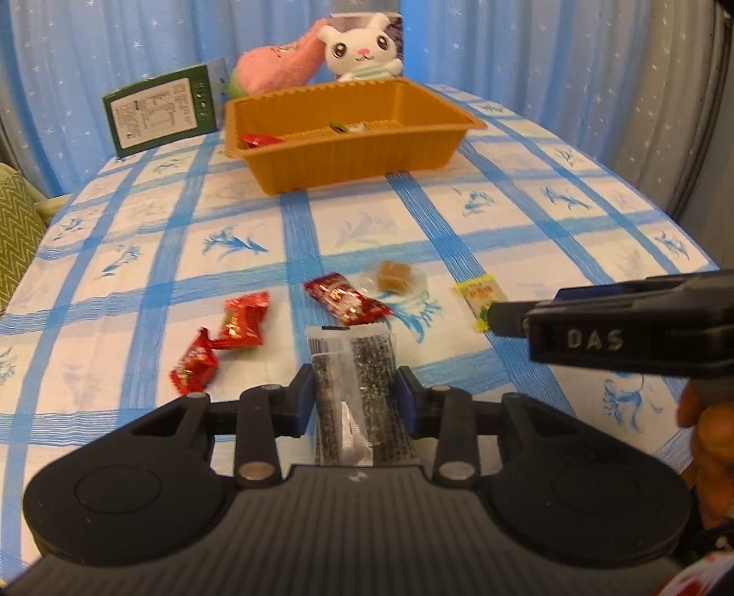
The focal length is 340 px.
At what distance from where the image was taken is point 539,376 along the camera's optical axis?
0.587 feet

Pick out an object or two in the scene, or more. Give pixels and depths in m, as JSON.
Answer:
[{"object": "white bunny plush", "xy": [363, 48], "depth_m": 0.461}, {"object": "red candy", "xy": [257, 140], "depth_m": 0.313}, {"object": "pink plush", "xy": [275, 64], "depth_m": 0.512}, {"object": "orange tray", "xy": [348, 151], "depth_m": 0.313}, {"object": "green box", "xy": [160, 109], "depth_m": 0.449}]

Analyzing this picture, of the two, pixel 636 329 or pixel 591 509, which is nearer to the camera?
pixel 591 509

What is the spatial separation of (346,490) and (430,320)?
16.7cm

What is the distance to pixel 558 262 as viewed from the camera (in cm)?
25.2

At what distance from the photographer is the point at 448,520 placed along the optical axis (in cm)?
4.6

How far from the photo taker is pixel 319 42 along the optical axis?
0.51m

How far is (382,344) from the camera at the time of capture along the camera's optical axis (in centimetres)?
15.5

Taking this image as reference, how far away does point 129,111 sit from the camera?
0.43 m

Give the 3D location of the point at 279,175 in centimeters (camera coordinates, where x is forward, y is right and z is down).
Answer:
(31.4, -7.6, -11.1)

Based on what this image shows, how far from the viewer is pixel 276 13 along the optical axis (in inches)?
25.12

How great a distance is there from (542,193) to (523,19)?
26.64 inches

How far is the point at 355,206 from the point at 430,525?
0.959ft

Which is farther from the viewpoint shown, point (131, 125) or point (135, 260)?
point (131, 125)

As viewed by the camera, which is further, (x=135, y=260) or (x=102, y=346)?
(x=135, y=260)

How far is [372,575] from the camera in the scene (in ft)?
0.12

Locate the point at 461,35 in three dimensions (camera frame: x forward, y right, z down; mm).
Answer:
(669, 266, -652)

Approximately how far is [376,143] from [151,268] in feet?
0.79
